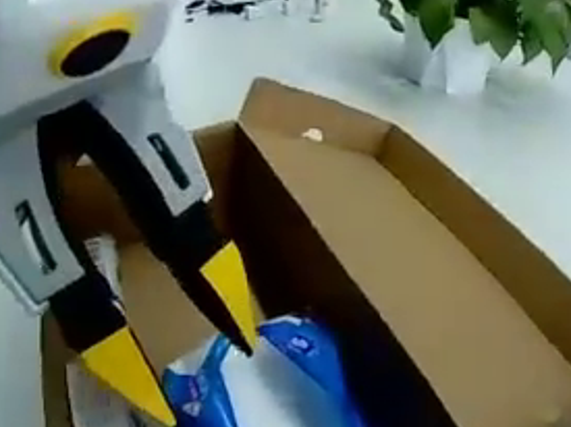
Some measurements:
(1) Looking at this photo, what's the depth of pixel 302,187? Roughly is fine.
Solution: 28 centimeters
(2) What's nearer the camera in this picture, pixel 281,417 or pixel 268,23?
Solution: pixel 281,417
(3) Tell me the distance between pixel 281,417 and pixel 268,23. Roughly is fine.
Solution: 99 centimeters
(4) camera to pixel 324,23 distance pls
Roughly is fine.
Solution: 98 centimeters
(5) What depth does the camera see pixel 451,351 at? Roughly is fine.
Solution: 18 centimeters
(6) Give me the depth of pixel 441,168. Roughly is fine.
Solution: 35 centimeters
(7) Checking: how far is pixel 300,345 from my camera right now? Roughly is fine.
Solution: 21 centimeters
